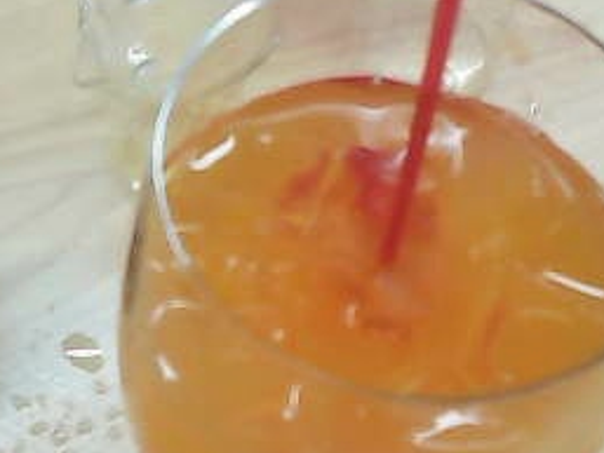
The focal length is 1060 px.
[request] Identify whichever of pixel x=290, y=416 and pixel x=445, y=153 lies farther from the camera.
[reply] pixel x=445, y=153
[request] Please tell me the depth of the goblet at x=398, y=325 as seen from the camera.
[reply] approx. 14.2cm
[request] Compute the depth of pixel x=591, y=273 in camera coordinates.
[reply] approx. 14.7cm
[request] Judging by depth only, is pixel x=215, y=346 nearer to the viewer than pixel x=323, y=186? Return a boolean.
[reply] true
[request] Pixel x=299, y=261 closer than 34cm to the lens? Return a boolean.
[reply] true
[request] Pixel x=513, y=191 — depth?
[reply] approx. 15.5cm
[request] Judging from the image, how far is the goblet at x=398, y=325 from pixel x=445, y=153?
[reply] approx. 2.9cm
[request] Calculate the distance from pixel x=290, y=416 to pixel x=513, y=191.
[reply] approx. 5.1cm
